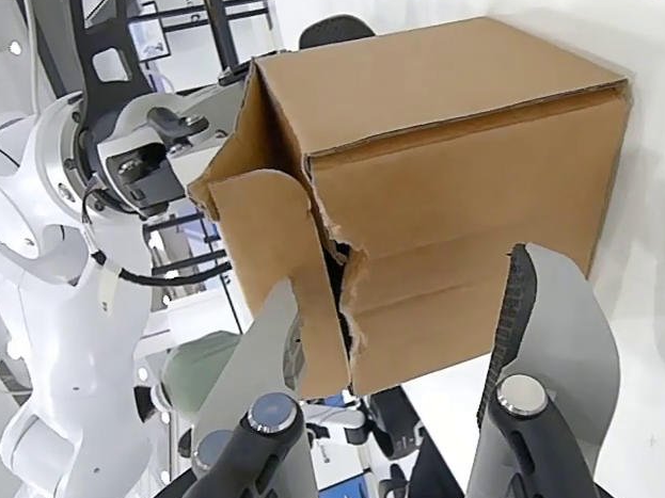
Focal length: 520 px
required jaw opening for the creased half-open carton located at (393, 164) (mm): 102
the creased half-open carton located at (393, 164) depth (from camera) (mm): 113
